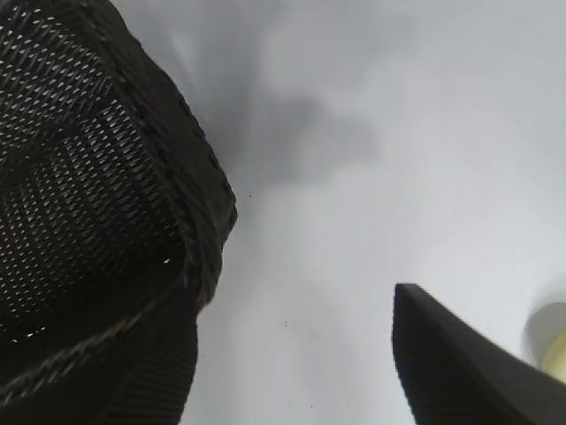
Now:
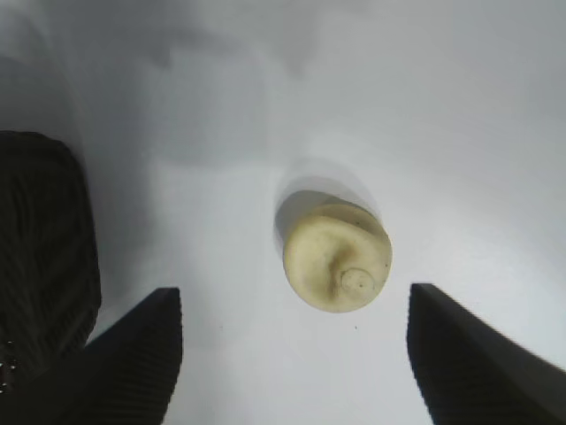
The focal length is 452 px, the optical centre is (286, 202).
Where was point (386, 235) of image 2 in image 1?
out of view
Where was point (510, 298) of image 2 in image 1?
out of view
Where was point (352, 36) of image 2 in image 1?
out of view
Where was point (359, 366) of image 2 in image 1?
out of view
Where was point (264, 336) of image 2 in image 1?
out of view
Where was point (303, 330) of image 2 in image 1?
out of view
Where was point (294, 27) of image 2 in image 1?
out of view
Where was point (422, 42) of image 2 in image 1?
out of view
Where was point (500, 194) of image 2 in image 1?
out of view
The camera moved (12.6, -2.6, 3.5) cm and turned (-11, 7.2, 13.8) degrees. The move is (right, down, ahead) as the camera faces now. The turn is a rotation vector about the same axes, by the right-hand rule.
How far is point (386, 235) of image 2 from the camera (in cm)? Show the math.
Same point in image 1: out of view, so can't triangulate
Estimated depth ≈ 24.5 cm
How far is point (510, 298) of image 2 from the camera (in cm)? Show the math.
Same point in image 1: out of view, so can't triangulate
Estimated depth ≈ 25.6 cm
